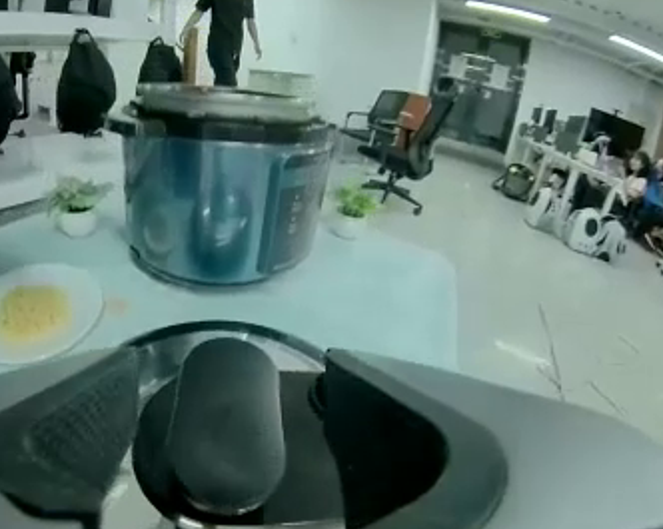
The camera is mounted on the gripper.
By how much does the camera's distance to the spot at (486,184) exceed its distance to the spot at (416,200)? 145.3 cm
I'm trying to tell which is farther from the camera, the spot at (364,344) or the spot at (202,234). The spot at (364,344)
What's the 3D distance the spot at (314,184) to the spot at (2,134)? 69.5 cm
i need the depth for the spot at (304,274) 41.6 cm
How far away from the viewer does the spot at (314,184) sit? 31.5 cm
